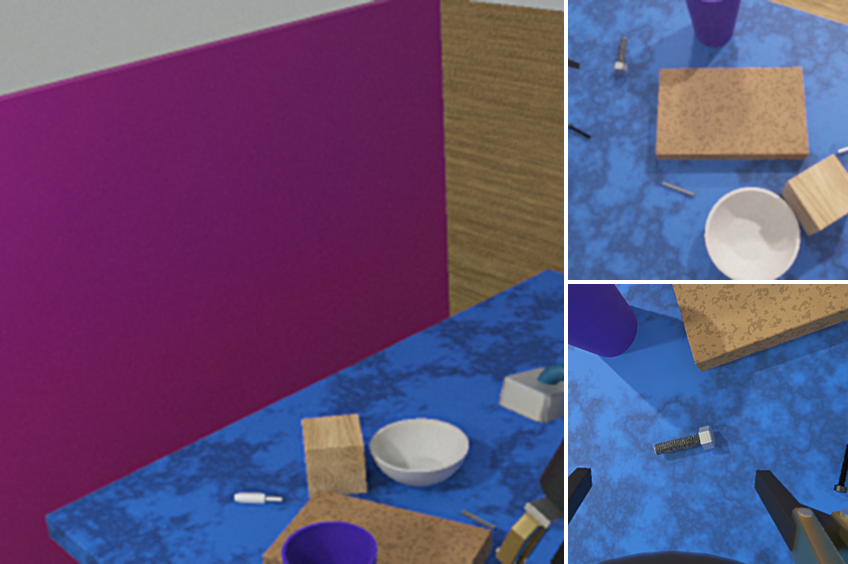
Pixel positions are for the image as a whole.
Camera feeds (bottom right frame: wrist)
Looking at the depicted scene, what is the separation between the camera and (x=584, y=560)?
22.9 cm

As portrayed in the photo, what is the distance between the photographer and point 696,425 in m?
0.219

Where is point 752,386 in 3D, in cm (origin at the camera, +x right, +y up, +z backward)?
(3.4, 2.9, -21.4)

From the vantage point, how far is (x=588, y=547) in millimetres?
229

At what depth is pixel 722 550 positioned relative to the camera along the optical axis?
208mm

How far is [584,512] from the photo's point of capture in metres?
0.232

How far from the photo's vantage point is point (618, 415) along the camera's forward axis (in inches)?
9.19

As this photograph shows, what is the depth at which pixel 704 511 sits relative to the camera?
0.213 metres

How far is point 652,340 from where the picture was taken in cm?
23.2
